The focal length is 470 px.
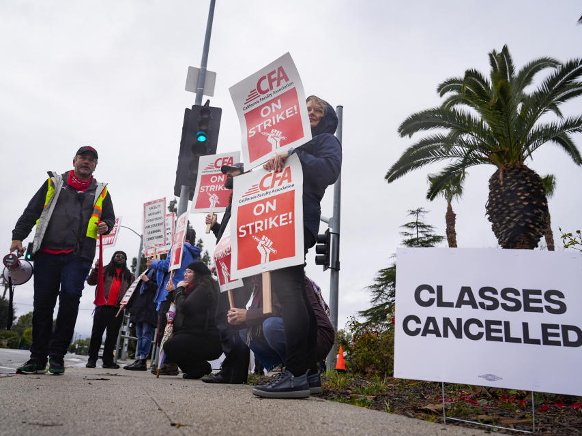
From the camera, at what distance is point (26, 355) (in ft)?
35.3

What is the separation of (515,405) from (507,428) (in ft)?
3.53

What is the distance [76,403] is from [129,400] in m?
0.26

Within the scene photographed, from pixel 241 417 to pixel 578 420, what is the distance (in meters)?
2.00

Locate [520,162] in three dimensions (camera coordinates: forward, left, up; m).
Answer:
(11.08, -5.48, 1.33)

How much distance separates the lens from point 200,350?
204 inches

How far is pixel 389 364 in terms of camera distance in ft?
21.1

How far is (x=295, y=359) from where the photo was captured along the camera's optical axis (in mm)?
2957

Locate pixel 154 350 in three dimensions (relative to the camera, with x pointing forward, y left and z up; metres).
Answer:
(7.82, 2.26, -2.20)

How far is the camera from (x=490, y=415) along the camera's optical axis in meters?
2.70

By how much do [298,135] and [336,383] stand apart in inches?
100

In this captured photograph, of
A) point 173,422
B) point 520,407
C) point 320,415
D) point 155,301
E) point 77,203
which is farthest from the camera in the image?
point 155,301

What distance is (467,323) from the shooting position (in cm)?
256

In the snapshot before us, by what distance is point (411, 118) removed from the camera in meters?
12.5

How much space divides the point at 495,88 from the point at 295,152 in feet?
31.0

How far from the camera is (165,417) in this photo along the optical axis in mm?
1850

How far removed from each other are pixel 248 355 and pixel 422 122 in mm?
9300

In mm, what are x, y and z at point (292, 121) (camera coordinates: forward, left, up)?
(3444, -10, 710)

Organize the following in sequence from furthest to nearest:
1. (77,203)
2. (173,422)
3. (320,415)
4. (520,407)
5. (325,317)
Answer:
(77,203) > (325,317) > (520,407) > (320,415) > (173,422)

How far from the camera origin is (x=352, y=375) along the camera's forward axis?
6873 millimetres

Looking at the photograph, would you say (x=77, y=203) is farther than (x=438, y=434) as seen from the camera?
Yes

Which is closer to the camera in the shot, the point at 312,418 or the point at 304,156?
the point at 312,418

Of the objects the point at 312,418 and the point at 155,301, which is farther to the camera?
the point at 155,301
